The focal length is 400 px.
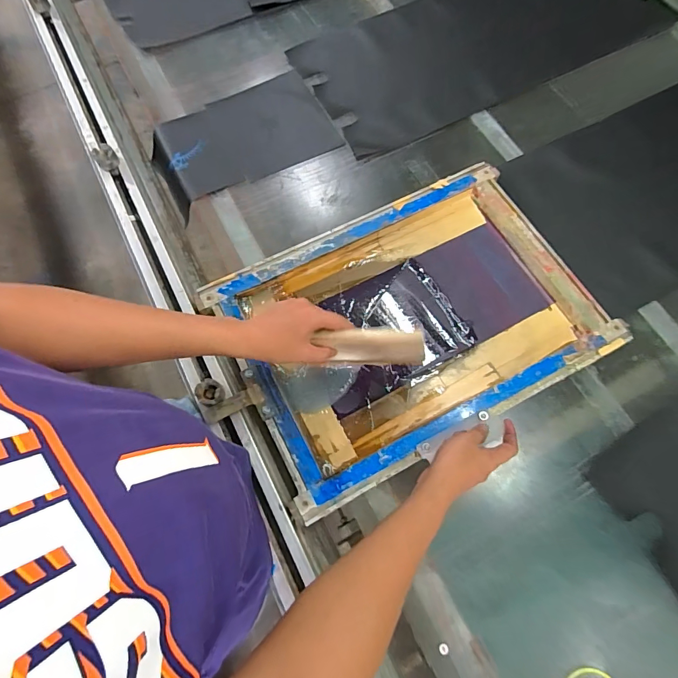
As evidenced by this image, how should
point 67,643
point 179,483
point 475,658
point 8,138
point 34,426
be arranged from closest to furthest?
point 67,643 → point 34,426 → point 179,483 → point 475,658 → point 8,138

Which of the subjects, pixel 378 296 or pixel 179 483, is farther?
pixel 378 296

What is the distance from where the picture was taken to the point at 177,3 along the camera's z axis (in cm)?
91.2

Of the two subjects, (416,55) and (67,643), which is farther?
(416,55)

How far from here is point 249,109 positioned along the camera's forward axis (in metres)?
0.815

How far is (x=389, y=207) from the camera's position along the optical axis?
70.2 centimetres

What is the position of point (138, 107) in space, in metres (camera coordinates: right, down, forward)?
(-0.846, -0.978, 1.683)

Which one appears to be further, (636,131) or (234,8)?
(234,8)

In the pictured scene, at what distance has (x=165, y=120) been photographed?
804mm

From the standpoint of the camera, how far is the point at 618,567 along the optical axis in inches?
20.54

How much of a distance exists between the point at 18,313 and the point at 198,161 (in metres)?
0.534

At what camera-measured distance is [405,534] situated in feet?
1.220

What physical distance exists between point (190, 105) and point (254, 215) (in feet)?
0.986

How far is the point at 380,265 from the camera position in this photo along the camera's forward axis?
27.17 inches

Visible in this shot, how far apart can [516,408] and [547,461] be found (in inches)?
3.33

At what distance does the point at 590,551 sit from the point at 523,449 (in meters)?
0.148

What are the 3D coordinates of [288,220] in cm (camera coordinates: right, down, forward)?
(-9.3, -21.7, 73.0)

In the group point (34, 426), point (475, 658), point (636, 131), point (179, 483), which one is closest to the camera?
point (34, 426)

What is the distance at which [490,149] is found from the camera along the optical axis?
77.5 cm

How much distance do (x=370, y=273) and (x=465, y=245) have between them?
0.178 meters

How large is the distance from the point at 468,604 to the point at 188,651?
0.390 m

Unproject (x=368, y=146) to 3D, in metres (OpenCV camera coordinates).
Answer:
(0.057, -0.376, 0.776)

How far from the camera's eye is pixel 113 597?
9.30 inches
